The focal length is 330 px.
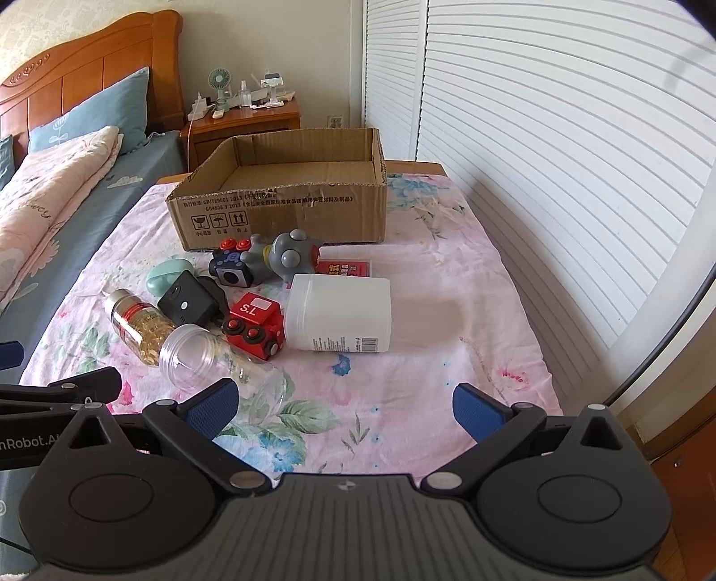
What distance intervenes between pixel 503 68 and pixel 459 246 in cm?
35.8

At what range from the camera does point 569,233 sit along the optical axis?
1.259 ft

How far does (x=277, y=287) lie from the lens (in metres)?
0.334

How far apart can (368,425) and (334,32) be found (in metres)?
1.637

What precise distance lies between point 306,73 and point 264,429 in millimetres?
1596

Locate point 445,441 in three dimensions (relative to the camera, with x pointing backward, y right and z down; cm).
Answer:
(-21.4, 7.0, 9.5)

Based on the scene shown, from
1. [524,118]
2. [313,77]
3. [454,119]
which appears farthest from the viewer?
[313,77]

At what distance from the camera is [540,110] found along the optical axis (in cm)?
36.8

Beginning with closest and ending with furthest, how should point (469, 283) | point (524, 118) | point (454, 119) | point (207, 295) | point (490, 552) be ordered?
point (490, 552)
point (207, 295)
point (469, 283)
point (524, 118)
point (454, 119)

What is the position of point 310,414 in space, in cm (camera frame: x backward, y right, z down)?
(-23.7, -2.7, 7.9)

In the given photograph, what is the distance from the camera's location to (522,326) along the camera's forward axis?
28.8 cm

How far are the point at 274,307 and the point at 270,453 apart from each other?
121 mm

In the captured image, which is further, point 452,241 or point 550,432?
point 452,241

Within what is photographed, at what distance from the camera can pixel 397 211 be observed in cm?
43.4

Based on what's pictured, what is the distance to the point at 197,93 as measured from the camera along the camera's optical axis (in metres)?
1.194

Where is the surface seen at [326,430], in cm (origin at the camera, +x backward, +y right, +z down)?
(-22.7, -1.5, 8.8)

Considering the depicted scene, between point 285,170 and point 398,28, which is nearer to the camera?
point 285,170

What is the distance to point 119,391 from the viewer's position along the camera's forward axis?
142 mm

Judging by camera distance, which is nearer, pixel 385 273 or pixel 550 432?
pixel 550 432

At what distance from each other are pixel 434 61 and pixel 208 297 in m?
0.744

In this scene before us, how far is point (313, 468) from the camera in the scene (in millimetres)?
207

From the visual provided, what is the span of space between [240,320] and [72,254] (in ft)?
1.978

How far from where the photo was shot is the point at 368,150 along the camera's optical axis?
0.518m
